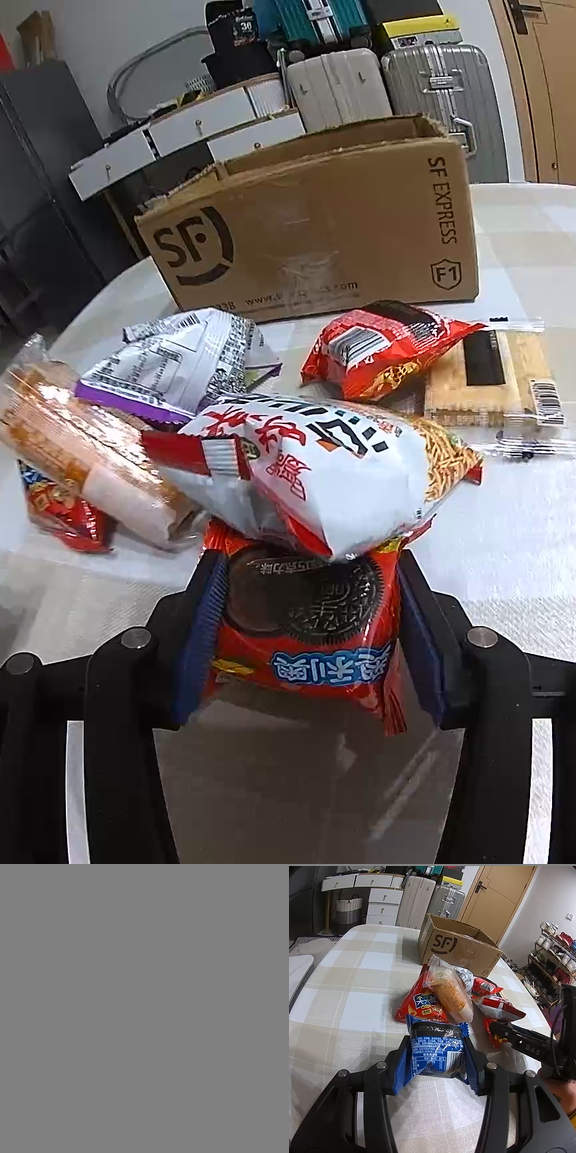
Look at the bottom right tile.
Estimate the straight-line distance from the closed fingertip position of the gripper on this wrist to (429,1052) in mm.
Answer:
36

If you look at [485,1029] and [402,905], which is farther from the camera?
[402,905]

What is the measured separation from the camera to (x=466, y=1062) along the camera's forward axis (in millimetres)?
96

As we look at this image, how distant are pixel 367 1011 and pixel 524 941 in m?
3.077

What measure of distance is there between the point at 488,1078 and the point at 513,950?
320.8 cm

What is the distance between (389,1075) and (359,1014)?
18.3 cm

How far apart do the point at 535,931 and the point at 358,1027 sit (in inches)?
120.29

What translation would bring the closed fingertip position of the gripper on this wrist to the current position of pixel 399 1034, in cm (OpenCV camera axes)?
(-6.0, 1.0, 8.6)

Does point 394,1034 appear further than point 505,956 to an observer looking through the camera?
No

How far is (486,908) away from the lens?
1937 mm

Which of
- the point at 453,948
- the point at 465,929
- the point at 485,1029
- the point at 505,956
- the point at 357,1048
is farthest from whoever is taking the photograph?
the point at 505,956

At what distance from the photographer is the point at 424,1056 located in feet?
0.310

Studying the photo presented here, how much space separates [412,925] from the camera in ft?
5.287

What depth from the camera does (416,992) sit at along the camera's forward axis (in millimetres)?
203

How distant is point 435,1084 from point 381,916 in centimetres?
190.5

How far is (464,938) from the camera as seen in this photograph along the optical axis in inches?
12.10

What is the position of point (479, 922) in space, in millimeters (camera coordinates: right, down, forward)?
(915, -1730, 2191)

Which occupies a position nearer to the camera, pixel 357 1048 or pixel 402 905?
pixel 357 1048

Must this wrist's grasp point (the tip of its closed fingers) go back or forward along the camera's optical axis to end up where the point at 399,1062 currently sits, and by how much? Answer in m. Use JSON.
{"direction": "back", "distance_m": 0.051}

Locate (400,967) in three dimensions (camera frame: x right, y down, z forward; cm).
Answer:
(-8.4, -10.9, 33.9)

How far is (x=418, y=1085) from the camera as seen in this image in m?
0.171

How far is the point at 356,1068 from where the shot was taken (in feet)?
0.517

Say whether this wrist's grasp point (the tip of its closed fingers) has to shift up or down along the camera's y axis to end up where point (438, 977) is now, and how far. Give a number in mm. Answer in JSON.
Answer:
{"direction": "up", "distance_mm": 73}

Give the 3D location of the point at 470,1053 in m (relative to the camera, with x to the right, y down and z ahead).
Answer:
(0.027, 0.032, 0.090)

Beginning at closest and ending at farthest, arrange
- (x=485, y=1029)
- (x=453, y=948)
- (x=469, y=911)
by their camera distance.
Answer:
(x=485, y=1029) < (x=453, y=948) < (x=469, y=911)

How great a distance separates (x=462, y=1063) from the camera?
98 mm

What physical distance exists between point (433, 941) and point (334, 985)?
0.853ft
